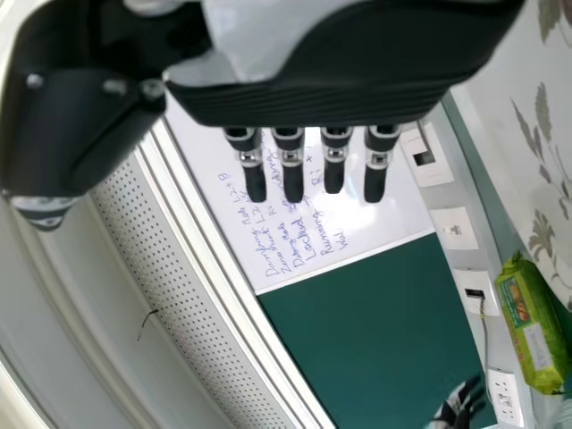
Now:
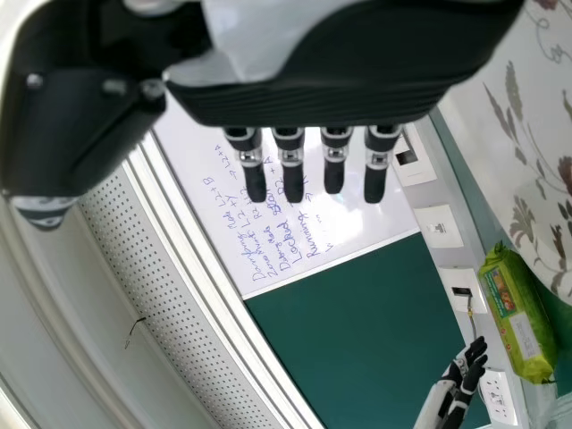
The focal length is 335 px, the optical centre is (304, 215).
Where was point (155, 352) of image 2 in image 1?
[167, 344]
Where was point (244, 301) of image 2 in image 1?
[257, 296]
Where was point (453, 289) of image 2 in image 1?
[466, 290]
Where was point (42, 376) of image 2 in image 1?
[54, 368]
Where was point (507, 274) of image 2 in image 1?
[523, 285]
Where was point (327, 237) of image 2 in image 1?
[342, 235]
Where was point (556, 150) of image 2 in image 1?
out of view
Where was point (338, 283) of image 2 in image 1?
[351, 281]
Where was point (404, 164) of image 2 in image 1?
[421, 165]
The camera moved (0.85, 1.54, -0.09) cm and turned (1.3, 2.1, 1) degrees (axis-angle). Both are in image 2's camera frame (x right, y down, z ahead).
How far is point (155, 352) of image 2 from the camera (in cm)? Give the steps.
Same point in image 1: (167, 344)
Lens distortion: too large to triangulate
Estimated depth ≈ 152.1 cm
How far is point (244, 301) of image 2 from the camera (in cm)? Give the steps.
Same point in image 1: (257, 296)
Lens distortion: small
With the camera's turn undone = (257, 296) rotated by (-1.3, -2.1, -1) degrees = (246, 306)
Disparity in y = 306 - 301 = 5 px, too small to triangulate
Estimated depth ≈ 121.5 cm
